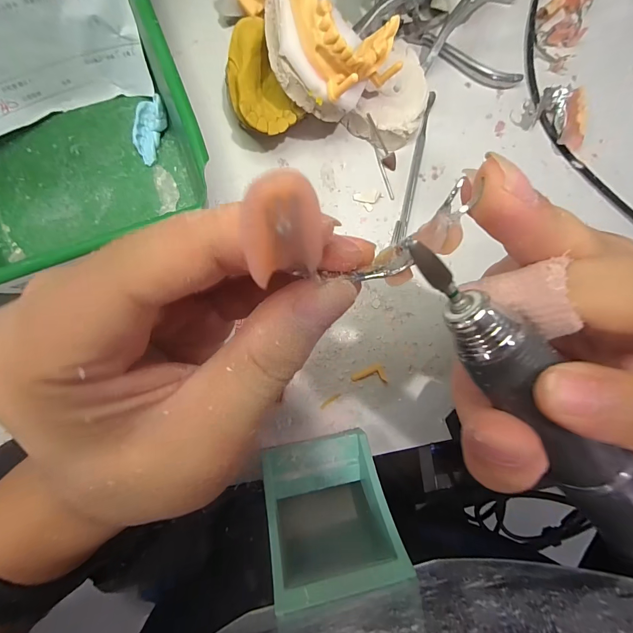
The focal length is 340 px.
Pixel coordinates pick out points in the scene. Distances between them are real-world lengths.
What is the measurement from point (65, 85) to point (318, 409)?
281mm

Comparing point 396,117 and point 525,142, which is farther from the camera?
point 525,142

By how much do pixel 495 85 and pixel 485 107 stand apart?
2.1 cm

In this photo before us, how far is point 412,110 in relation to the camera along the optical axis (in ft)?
0.855

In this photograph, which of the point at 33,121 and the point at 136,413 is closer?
the point at 136,413

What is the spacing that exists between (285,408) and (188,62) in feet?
0.871

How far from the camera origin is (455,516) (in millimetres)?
346

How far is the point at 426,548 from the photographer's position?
315 mm

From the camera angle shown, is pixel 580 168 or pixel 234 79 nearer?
pixel 234 79

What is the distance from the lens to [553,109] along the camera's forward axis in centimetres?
28.5

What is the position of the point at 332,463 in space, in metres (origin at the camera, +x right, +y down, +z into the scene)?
(0.011, 0.104, 0.239)

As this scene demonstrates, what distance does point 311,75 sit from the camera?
205 mm

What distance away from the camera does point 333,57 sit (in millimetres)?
196

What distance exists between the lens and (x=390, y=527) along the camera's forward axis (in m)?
0.204

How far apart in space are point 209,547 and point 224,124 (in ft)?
1.264

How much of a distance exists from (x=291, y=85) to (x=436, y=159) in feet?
0.430

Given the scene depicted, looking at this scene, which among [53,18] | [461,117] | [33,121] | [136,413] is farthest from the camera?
[461,117]

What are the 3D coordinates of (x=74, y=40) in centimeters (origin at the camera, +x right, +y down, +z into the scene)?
(-15.2, -17.3, 21.2)

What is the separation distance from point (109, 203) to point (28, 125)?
7.1cm

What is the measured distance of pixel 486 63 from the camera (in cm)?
28.4

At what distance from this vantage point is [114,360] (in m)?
0.079

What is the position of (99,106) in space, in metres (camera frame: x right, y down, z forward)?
(-0.151, -0.146, 0.235)

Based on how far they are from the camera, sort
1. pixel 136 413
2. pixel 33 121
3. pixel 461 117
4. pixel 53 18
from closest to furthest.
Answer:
pixel 136 413 → pixel 53 18 → pixel 33 121 → pixel 461 117
